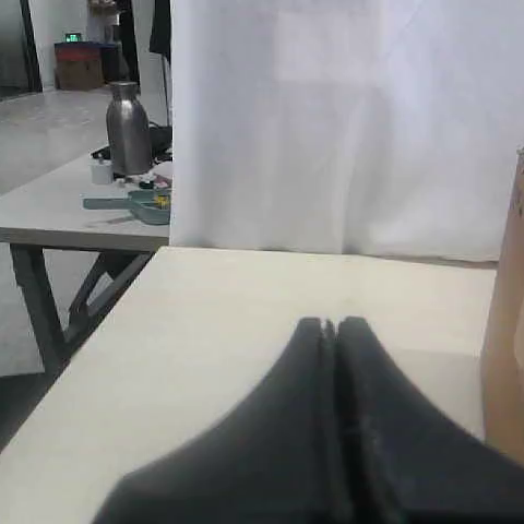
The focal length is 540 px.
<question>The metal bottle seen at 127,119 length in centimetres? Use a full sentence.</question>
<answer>The estimated length of the metal bottle seen at 127,119 is 18.8 centimetres.</answer>
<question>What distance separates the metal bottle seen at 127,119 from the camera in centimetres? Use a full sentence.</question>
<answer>In this image, the depth of the metal bottle seen at 127,119 is roughly 109.3 centimetres.</answer>
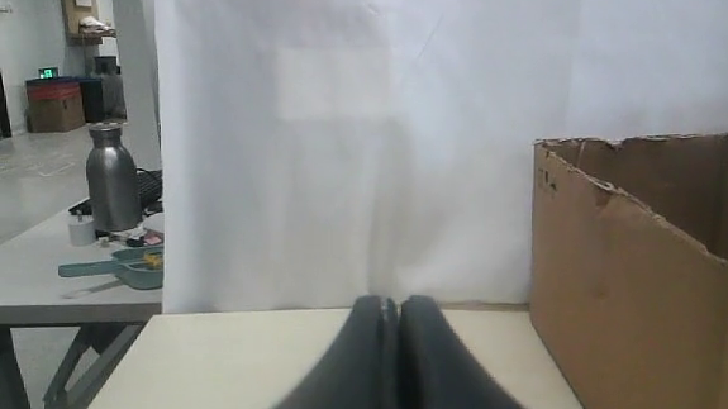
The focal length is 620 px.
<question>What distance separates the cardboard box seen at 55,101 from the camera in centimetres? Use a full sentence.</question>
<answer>In this image, the depth of the cardboard box seen at 55,101 is roughly 522.6 centimetres.</answer>
